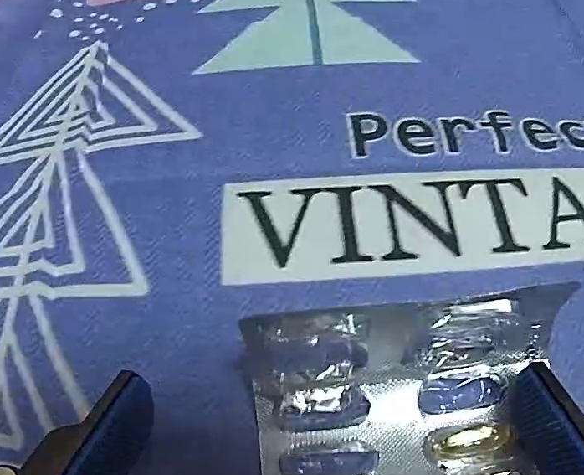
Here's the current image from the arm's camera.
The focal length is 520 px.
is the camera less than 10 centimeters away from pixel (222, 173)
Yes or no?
No

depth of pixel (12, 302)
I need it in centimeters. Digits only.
14.1

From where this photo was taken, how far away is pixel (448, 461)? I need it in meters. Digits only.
0.105

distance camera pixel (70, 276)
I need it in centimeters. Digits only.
14.5

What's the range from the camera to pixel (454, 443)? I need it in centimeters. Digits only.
10.7

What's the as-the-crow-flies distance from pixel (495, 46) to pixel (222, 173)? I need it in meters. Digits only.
0.128

